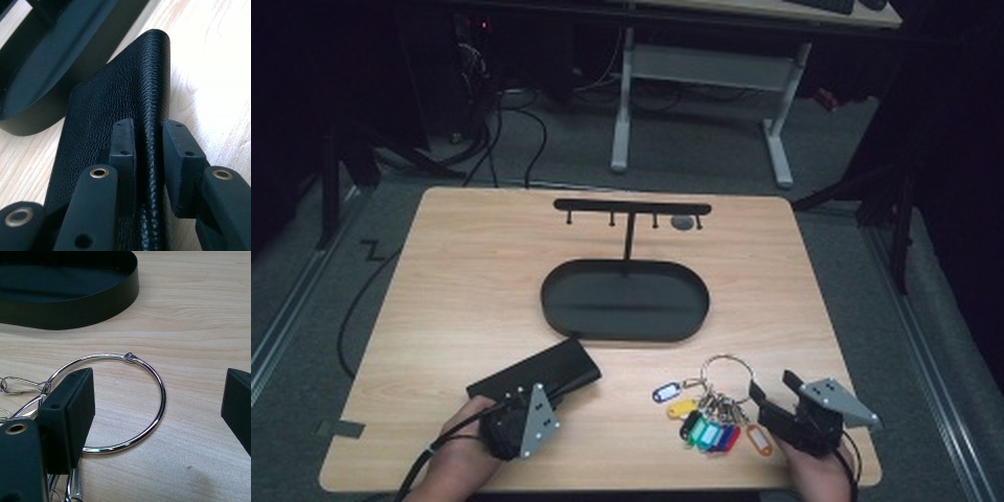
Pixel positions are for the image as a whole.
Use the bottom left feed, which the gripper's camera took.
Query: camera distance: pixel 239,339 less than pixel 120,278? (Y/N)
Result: Y.
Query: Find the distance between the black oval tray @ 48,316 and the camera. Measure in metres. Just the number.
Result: 0.218
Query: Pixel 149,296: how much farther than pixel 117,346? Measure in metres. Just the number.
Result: 0.056
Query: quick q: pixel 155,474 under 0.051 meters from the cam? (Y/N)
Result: N.
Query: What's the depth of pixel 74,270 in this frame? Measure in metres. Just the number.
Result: 0.326
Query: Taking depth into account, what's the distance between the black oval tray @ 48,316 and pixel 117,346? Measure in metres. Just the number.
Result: 0.074
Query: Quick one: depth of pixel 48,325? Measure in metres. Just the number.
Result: 0.226
